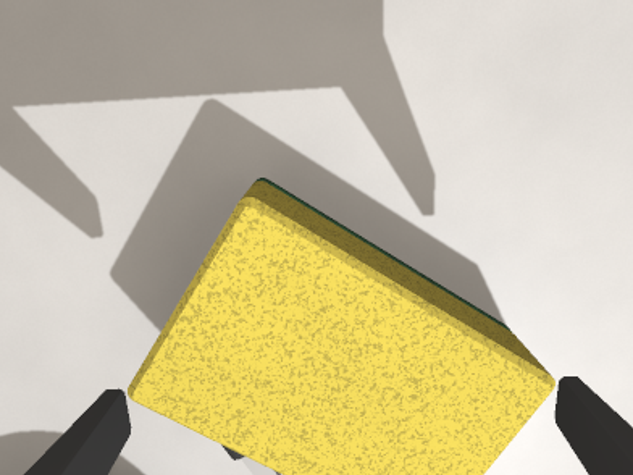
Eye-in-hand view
Give the depth of the sponge at pixel column 339, row 365 relative to the camera. Give it in centimeters. Format: JSON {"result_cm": 13.1}
Say the depth of the spot at column 351, row 126. Give it in centimeters. Format: JSON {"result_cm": 15.1}
Say the depth of the spot at column 210, row 372. Give it in centimeters. Format: JSON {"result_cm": 13.1}
What's the camera's distance to the spot at column 25, row 142? Give it in centimeters. Format: JSON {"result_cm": 15.2}
Camera distance of the spot at column 536, row 99? Give it in centimeters. Format: JSON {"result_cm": 14.9}
Depth estimate for the spot at column 44, row 117, please. Give it in centimeters. Format: JSON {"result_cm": 15.0}
depth of the spot at column 533, row 365
Give it in centimeters. Format: JSON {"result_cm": 13.4}
How far do you reckon the spot at column 25, row 142 is from the sponge at pixel column 339, row 365? Give it in centimeters. Format: JSON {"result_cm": 11.6}
